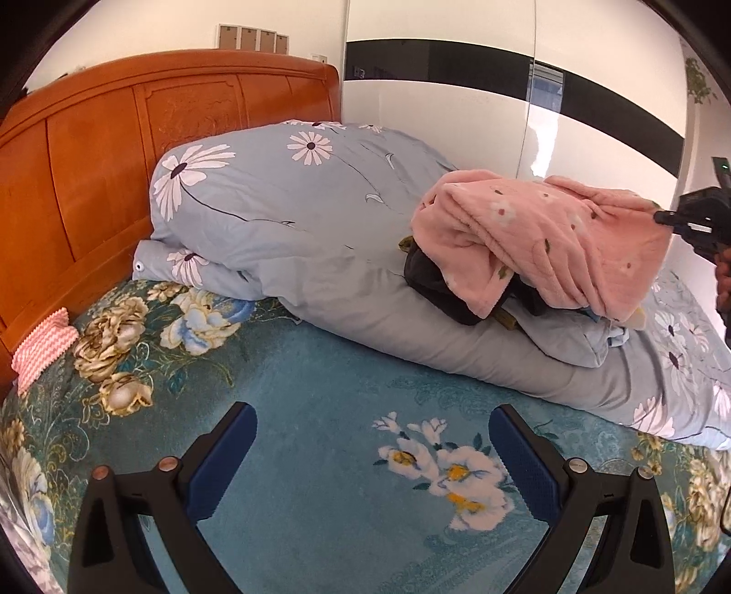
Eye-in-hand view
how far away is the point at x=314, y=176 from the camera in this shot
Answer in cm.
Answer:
65.3 cm
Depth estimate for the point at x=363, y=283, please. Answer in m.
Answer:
0.423 m
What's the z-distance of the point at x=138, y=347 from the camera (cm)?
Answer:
38.8 cm
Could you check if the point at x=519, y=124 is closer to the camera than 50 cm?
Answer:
no
